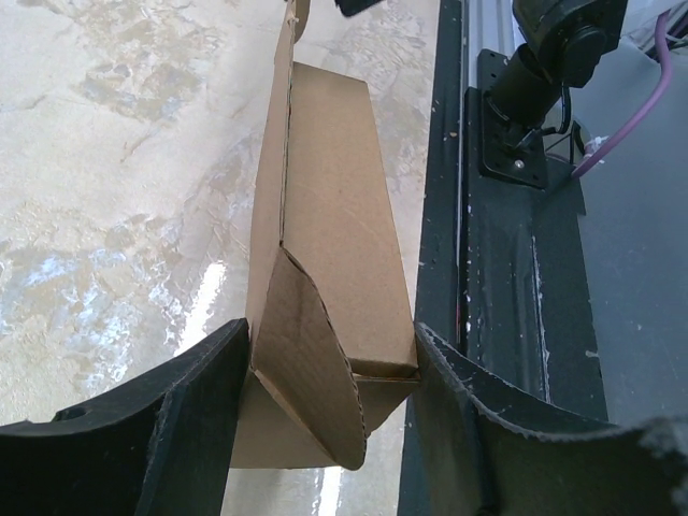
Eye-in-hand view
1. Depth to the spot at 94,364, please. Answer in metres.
0.24 metres or so.
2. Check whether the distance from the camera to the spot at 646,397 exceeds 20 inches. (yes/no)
no
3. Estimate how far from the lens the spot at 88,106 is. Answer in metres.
The camera is 0.32 metres from the spot at 88,106.
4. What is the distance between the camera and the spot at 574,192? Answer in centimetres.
I'd say 41 centimetres.
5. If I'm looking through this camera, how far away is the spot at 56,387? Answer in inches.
I'd estimate 9 inches.
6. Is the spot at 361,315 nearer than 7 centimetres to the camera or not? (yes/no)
no
